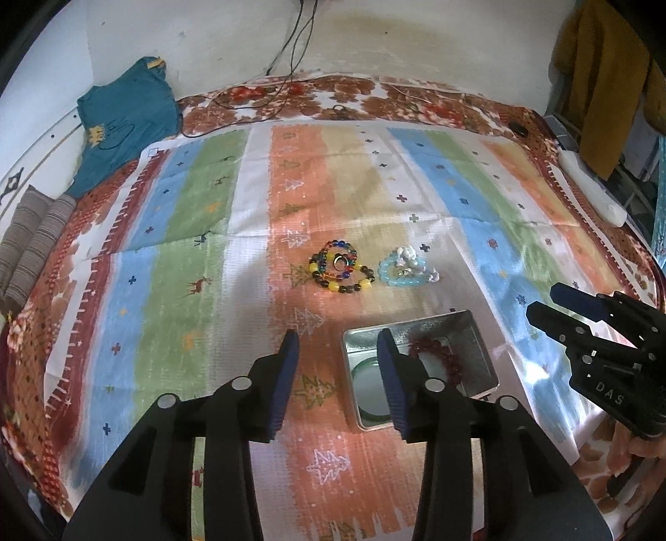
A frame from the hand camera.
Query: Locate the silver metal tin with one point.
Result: column 470, row 329
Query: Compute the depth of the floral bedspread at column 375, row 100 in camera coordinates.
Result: 70.8 centimetres.
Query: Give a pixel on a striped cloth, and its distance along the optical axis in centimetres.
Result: column 187, row 266, 32.4 centimetres
